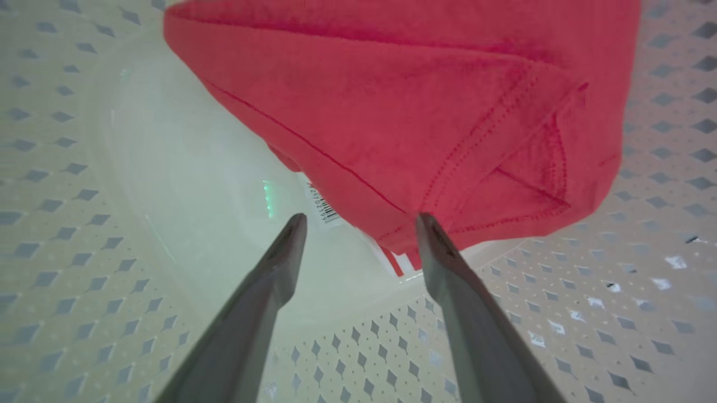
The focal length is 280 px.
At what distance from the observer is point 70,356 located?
0.108 m

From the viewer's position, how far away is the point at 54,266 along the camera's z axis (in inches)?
4.41

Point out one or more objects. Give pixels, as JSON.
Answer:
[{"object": "clothing", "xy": [420, 111]}, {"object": "barcode label", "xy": [324, 209]}]

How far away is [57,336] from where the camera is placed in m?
0.107
